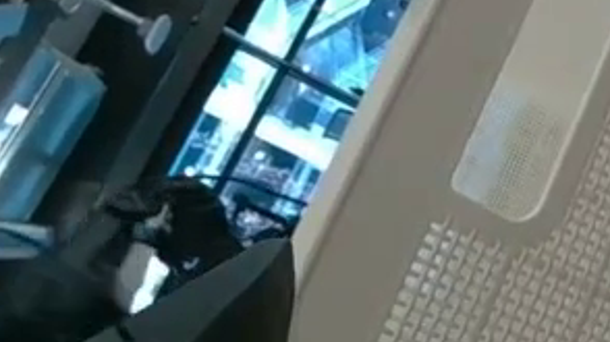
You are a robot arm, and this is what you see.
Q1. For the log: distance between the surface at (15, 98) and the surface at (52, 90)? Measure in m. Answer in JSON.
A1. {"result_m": 0.20}

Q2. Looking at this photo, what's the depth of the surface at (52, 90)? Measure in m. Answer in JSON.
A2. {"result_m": 3.87}

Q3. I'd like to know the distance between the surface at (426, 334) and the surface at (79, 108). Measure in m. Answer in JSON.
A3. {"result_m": 4.12}

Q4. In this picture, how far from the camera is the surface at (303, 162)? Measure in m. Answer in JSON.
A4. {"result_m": 4.13}

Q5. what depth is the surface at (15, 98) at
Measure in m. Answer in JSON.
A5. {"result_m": 3.74}

